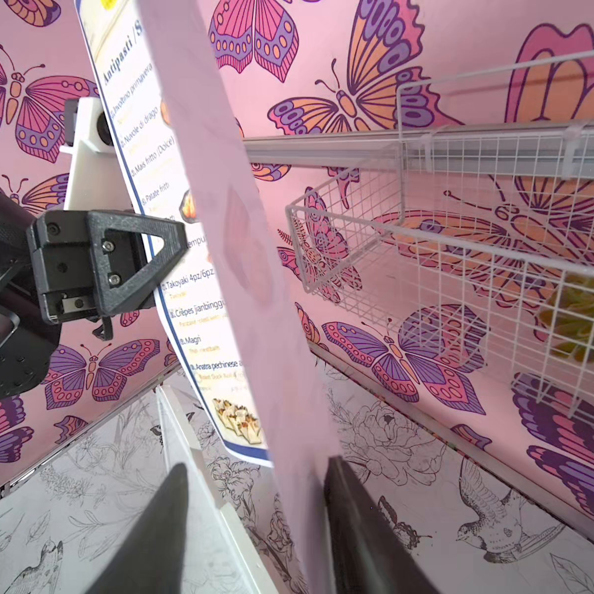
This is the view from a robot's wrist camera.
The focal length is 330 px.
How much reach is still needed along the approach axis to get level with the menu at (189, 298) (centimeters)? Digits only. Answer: 12.2
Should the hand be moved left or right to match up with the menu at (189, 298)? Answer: left
